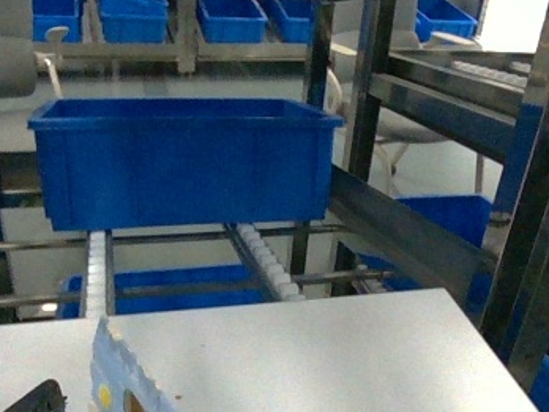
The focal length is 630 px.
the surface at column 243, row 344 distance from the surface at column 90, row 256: 0.395 metres.
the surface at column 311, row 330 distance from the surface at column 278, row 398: 0.098 metres.
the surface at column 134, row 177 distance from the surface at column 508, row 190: 0.544 metres.
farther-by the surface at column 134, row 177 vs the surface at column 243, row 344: 0.404 metres.
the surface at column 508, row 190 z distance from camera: 0.651 metres.
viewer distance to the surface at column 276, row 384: 0.509 metres.
